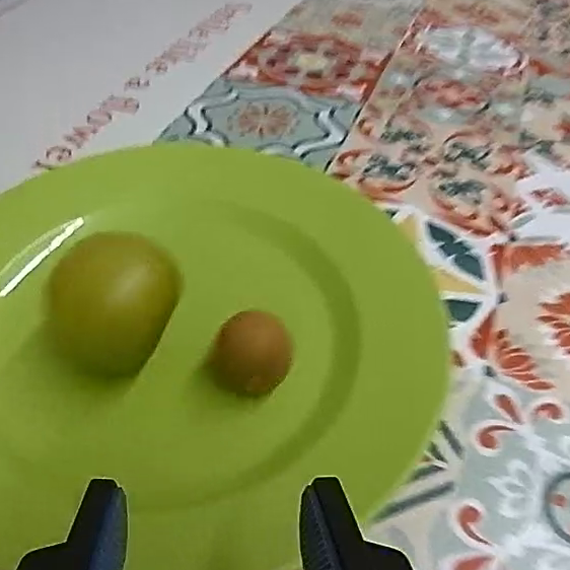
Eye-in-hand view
If I want a cropped picture showing the small brown kiwi @ 253,351 without the yellow-green pear @ 114,302, should I cut from the right or left side?
left
To drop the yellow-green pear @ 114,302 out of the shot soonest, which way should the camera pan, left or right?
right
In a horizontally flipped print of this photo, which half, right or left, should you tell a friend to check for the part of the green plate @ 22,442?
right
